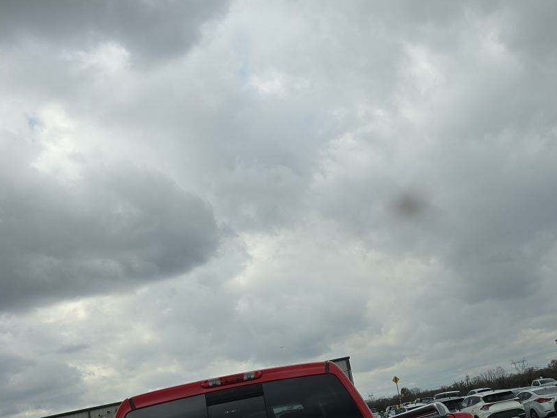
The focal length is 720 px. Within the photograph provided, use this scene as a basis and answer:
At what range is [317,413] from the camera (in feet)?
14.6

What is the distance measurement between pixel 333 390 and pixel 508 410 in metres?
25.4

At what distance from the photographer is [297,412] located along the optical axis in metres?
4.43

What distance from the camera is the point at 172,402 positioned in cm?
446

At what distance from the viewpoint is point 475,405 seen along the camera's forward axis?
2793 centimetres

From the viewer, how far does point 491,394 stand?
28.1 metres

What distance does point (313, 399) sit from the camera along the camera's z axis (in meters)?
4.51

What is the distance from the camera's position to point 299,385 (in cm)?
455

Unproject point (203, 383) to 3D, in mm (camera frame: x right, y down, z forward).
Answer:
(-465, 1104, 4500)

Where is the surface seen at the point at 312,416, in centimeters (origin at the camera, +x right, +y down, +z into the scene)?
(22, 131, 443)

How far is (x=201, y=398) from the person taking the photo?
4465mm

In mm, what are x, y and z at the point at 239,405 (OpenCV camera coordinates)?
(-237, 1245, 4482)

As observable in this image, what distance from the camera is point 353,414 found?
14.6ft
